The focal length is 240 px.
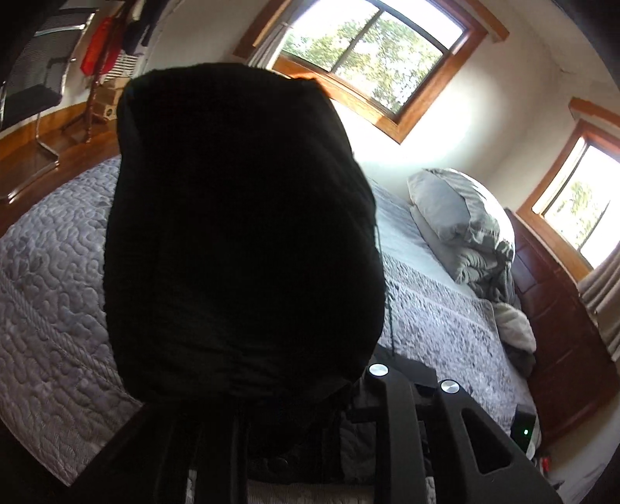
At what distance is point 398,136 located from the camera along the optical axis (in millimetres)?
1785

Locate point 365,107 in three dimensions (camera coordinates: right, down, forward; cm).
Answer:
(47.7, -132.6, 165.3)

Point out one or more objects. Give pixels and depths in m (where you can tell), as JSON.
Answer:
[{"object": "chair", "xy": [31, 85]}, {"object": "grey pillow", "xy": [457, 217], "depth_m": 1.009}]

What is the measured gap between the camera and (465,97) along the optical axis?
1.414 meters

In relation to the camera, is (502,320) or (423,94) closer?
(502,320)

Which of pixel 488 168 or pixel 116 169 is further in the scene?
pixel 488 168

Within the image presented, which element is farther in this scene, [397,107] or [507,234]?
[397,107]

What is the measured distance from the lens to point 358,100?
1.622 metres

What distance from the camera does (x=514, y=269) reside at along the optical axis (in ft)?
3.993

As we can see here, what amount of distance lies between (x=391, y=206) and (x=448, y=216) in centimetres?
34.7

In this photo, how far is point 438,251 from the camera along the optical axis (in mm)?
1108

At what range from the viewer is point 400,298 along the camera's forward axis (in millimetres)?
611

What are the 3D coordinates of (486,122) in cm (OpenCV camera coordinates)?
(172.5, -137.5, 151.4)

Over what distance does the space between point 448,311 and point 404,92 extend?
6.285ft

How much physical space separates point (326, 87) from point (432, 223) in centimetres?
140.9

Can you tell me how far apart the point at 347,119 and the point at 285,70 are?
2.248ft

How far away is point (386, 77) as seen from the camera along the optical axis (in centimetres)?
151.2

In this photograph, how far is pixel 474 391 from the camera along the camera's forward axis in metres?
0.472
